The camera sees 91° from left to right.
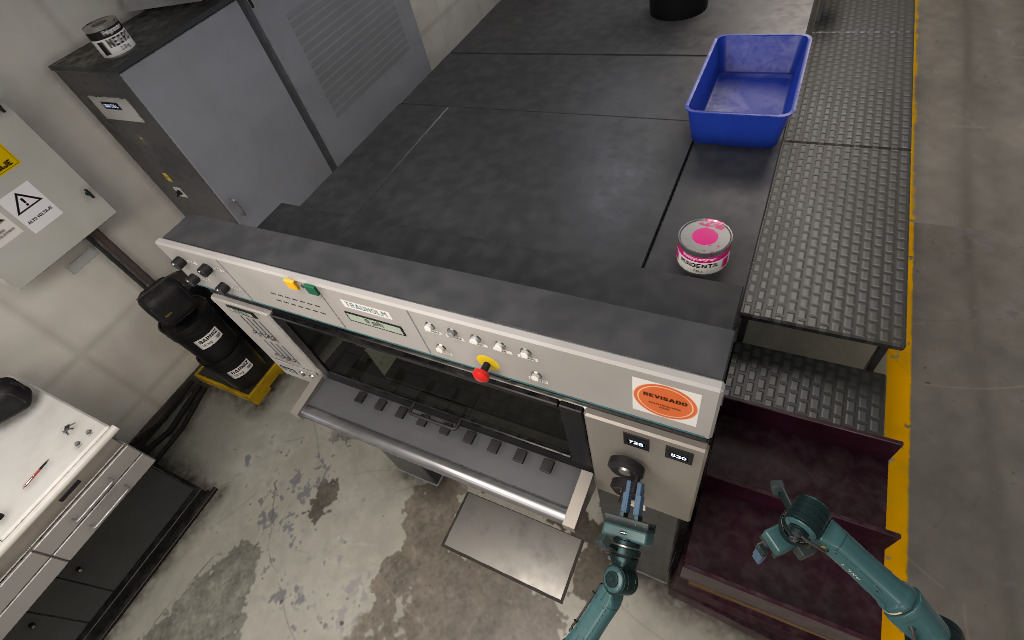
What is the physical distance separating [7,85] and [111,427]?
1.773m

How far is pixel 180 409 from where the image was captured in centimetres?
358.5

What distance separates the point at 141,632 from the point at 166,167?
2557 millimetres

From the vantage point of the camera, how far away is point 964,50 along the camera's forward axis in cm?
438.2

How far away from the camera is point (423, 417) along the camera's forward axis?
63.12 inches

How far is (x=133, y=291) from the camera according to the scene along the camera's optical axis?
3181 millimetres

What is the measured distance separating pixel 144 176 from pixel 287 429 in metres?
1.798

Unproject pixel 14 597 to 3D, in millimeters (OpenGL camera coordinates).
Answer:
(-2100, -1171, -2120)

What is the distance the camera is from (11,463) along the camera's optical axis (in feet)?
7.419

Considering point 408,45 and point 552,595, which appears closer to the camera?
point 552,595

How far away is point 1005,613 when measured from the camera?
2044mm

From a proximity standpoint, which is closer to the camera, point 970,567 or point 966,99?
point 970,567

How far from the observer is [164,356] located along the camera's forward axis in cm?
344.7

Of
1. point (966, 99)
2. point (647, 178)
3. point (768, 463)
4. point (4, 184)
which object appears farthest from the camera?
point (966, 99)

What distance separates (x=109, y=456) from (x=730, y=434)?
2836 millimetres

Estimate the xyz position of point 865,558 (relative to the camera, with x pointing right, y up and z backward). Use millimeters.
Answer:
(626, -423, -890)

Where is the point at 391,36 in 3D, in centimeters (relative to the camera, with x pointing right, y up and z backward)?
(-93.0, 218.9, -387.8)

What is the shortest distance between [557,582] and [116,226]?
3.231 metres

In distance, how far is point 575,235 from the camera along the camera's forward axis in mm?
1526

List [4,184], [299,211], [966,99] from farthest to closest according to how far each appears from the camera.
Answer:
[966,99] > [4,184] > [299,211]

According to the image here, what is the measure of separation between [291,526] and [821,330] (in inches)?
118.89

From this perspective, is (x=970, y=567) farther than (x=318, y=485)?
No

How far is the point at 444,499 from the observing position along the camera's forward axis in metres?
2.797
